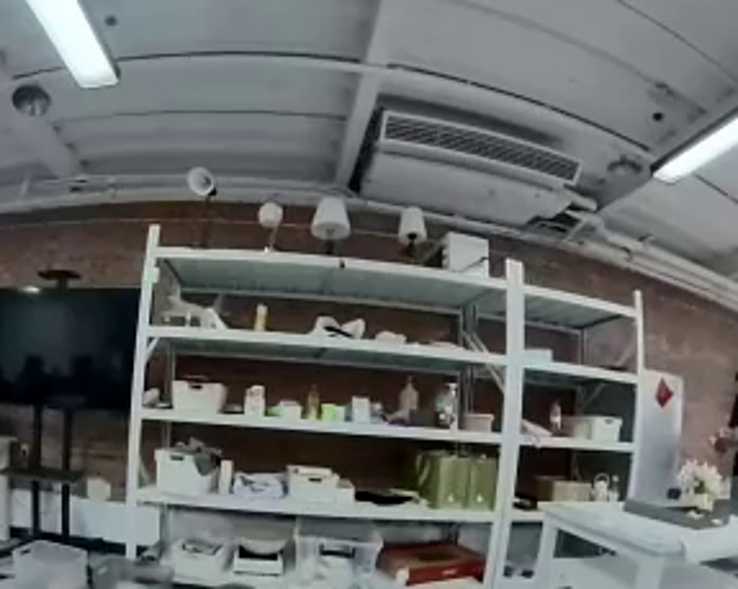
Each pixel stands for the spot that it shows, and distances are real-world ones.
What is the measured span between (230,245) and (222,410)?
124.5 cm

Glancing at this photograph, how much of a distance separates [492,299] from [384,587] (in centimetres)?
180.3

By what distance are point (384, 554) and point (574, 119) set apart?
8.722ft

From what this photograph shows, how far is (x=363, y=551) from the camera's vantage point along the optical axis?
153.6 cm

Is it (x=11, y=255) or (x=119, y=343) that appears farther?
(x=11, y=255)

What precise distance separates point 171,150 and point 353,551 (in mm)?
2880

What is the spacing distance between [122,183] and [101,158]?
1.155ft

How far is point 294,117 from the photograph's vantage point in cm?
252.6

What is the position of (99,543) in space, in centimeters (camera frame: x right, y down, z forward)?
(-177.0, 157.2, 178.7)

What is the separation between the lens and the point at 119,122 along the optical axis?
232.6cm

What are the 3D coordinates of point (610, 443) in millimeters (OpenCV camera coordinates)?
(1540, 805, 2214)

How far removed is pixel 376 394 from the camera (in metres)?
2.533

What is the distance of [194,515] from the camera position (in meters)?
1.972

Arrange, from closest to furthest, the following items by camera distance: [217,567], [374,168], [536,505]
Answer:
[217,567], [536,505], [374,168]

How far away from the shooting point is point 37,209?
244.9 cm

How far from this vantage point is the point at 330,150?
2844 mm

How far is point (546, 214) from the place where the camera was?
2908mm

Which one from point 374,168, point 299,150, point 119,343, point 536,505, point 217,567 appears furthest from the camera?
point 299,150

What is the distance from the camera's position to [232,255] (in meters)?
1.953

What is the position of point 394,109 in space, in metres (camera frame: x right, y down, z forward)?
(0.181, -1.126, 2.469)

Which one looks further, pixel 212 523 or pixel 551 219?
pixel 551 219

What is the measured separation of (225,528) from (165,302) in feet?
4.742
